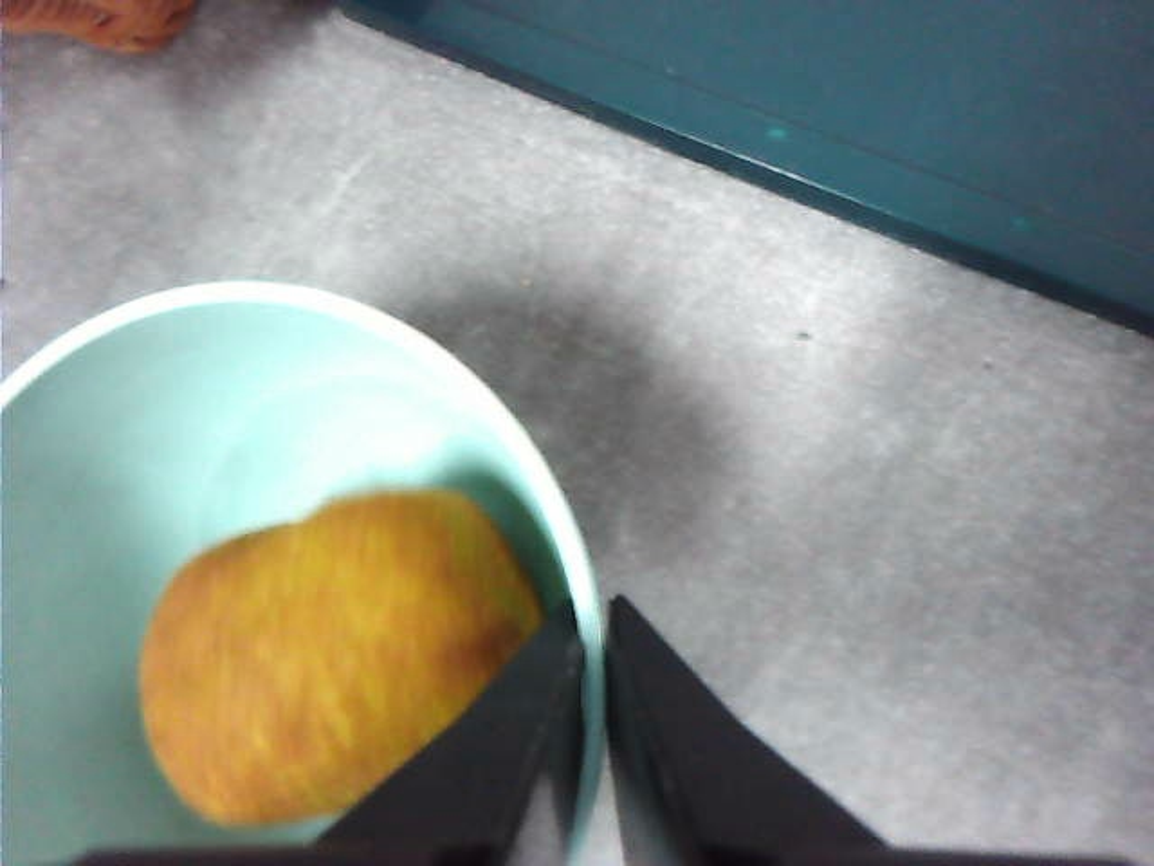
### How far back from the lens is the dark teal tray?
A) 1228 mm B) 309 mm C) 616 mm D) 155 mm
D

